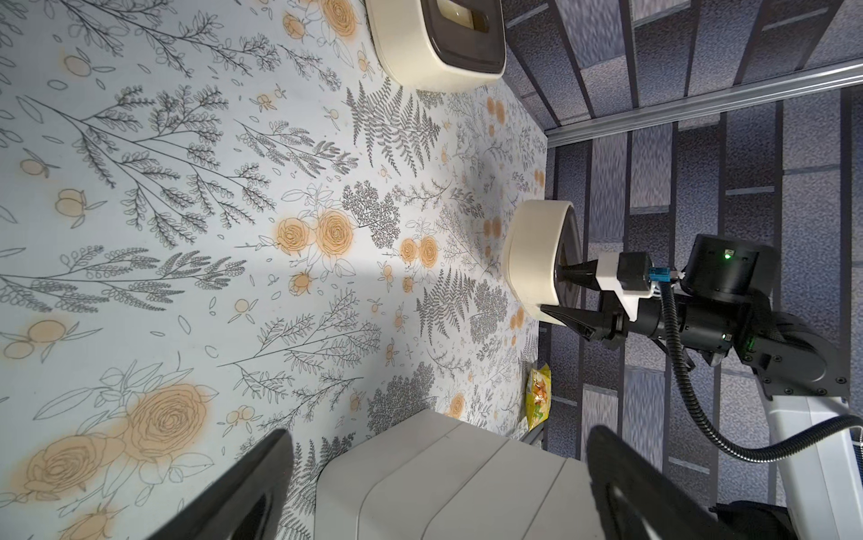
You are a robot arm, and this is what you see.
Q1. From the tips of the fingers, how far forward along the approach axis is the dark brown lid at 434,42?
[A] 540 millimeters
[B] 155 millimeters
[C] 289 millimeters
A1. C

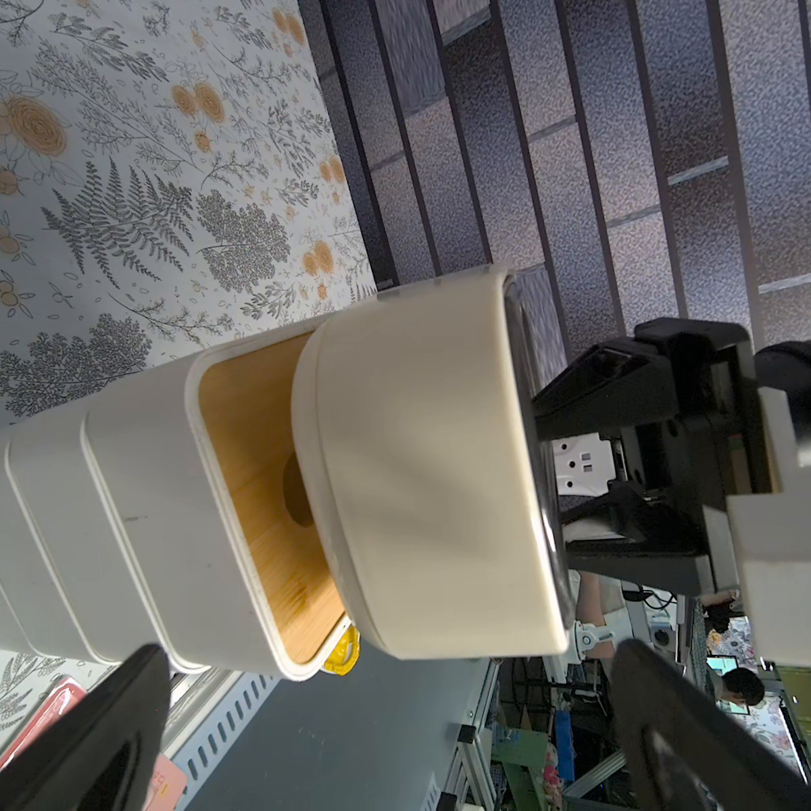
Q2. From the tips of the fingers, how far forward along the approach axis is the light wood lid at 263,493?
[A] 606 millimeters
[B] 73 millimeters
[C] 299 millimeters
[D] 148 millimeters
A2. B

